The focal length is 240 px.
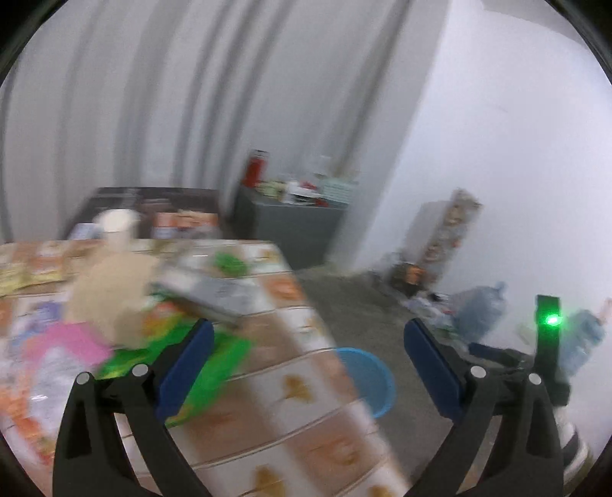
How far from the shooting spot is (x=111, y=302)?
211mm

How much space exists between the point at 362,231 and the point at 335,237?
0.683 feet

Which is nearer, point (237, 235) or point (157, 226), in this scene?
point (157, 226)

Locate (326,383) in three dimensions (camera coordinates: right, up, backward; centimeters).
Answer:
(2.7, -17.5, -29.4)

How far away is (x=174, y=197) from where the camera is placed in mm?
738

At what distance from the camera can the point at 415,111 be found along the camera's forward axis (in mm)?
979

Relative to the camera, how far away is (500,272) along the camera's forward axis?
1.145 m

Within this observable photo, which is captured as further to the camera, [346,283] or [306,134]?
[346,283]

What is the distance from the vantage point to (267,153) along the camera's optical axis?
111.5 cm

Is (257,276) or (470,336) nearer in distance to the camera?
(257,276)

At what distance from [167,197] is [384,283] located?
4.188 feet

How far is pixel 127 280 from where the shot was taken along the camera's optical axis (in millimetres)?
240

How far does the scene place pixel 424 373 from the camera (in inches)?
3.25

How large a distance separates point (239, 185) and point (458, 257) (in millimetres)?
1447

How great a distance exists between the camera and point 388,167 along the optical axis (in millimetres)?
1172

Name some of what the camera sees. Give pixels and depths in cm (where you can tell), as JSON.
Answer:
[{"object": "shoe", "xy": [574, 447]}, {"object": "crumpled beige paper bag", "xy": [111, 294], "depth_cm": 21.6}, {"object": "grey packet", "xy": [214, 291], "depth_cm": 33.5}, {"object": "green wrapper", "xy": [214, 363], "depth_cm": 21.1}, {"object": "pink wrapper", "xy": [72, 344]}]

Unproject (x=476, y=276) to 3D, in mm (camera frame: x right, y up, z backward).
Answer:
(1142, -127, -1284)

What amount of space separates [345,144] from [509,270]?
135.4cm
